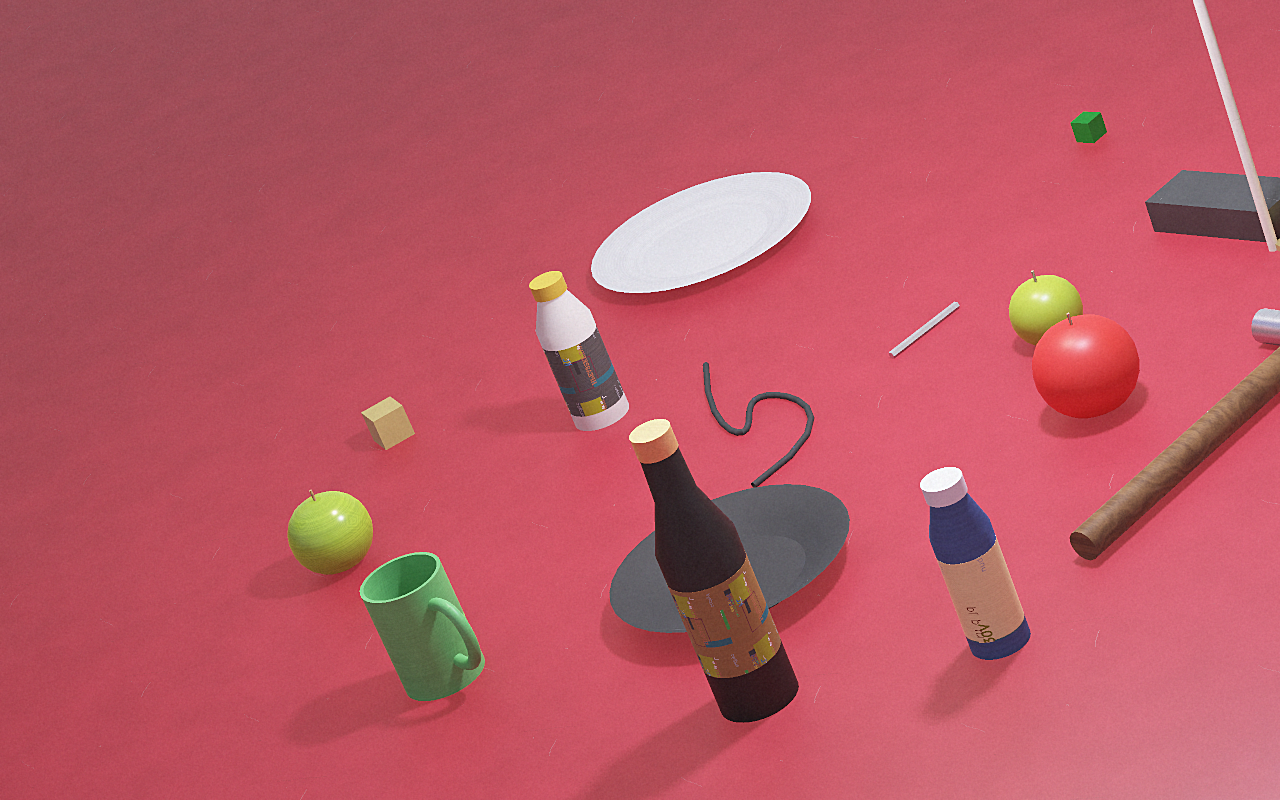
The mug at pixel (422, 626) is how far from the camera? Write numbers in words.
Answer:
Two hundred forty-six centimetres.
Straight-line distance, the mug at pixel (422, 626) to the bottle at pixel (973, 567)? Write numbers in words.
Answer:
Forty-six centimetres.
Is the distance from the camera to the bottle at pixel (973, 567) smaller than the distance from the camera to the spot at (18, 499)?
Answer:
Yes.
